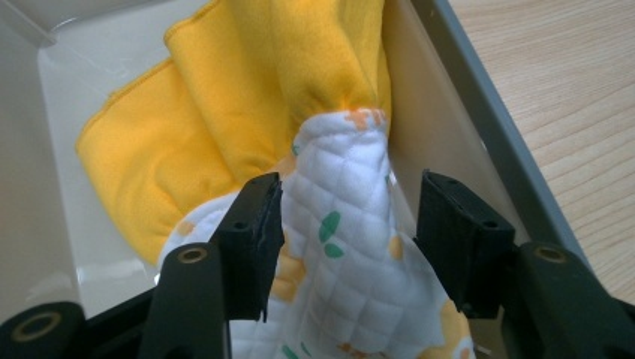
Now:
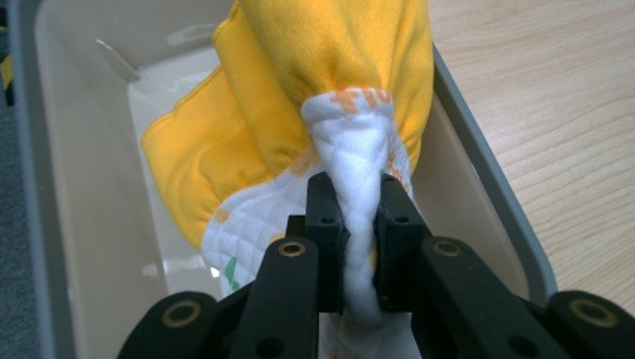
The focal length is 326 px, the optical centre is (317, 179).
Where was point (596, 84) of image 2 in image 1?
[622, 58]
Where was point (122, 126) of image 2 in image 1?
[21, 105]
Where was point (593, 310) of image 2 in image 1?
on the gripper
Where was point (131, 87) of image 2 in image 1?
[41, 54]
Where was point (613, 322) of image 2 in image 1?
on the gripper
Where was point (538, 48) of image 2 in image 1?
[553, 14]
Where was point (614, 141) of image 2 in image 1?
out of view
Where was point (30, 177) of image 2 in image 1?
out of view
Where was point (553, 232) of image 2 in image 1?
hidden
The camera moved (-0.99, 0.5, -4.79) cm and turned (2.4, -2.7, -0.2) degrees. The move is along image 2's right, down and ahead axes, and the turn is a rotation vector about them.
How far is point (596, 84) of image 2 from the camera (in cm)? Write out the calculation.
Match in image 1: (622, 58)
Lens distortion: small
Without the rotation = (622, 58) rotated by (-2.4, 2.7, 0.2) degrees = (648, 69)
Shift in x = 648 − 596 = 52 px
Pixels from centre = 648 − 317 = 331 px
Depth = (focal length × move right − pixels from centre × move ahead) ÷ shift = (326 × (-0.99) − 331 × (-4.79)) ÷ 52 = (-322.74 − (-1585.49)) ÷ 52 = 1262.75 ÷ 52 = 24.3 cm
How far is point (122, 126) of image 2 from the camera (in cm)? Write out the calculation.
Match in image 1: (21, 105)
Lens distortion: small
Without the rotation = (21, 105) rotated by (-2.4, 2.7, 0.2) degrees = (50, 121)
Shift in x = 50 − 122 = -72 px
Pixels from centre = 50 − 317 = -267 px
Depth = (focal length × move right − pixels from centre × move ahead) ÷ shift = (326 × (-0.99) − (-267) × (-4.79)) ÷ (-72) = (-322.74 − 1278.93) ÷ (-72) = -1601.67 ÷ (-72) = 22.2 cm
